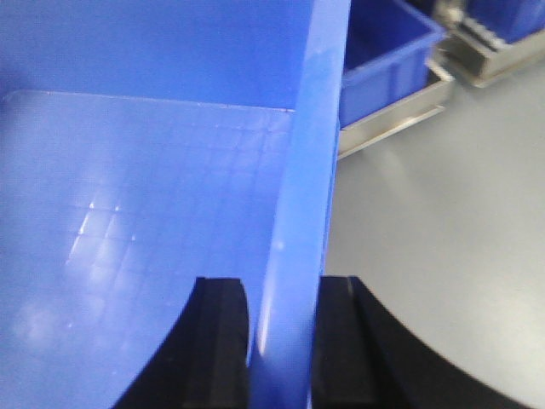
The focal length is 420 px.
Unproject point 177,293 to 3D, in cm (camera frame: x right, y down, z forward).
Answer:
(-6.7, 7.4, 29.8)

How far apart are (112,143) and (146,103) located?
0.048 meters

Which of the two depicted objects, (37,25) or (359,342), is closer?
(359,342)

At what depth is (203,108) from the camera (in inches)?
14.12

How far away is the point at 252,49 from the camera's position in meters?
0.283

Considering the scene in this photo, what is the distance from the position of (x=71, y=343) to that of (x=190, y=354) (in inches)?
8.82

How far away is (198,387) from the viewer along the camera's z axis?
0.073 m

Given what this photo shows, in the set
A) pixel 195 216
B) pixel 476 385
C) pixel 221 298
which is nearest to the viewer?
pixel 476 385

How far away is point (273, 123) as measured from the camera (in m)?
0.342

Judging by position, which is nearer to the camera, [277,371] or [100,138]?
[277,371]

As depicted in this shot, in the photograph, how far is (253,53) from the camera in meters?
0.287

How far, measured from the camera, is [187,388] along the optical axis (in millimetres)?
73

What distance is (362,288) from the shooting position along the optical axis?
0.352 ft

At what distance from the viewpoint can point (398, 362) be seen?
0.075 m

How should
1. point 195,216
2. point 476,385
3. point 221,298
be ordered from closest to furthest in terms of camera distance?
point 476,385 → point 221,298 → point 195,216

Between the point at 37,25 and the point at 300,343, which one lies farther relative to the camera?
the point at 37,25

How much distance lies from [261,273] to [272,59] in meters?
0.163

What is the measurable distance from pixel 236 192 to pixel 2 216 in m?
0.158

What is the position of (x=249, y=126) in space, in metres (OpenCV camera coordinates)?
(-0.019, -0.052, 0.347)

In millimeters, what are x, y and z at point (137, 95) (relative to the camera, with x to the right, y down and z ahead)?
(-119, -83, 370)

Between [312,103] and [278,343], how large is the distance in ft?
0.263

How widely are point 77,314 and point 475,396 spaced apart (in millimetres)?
259

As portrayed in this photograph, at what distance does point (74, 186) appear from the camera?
33.7 cm
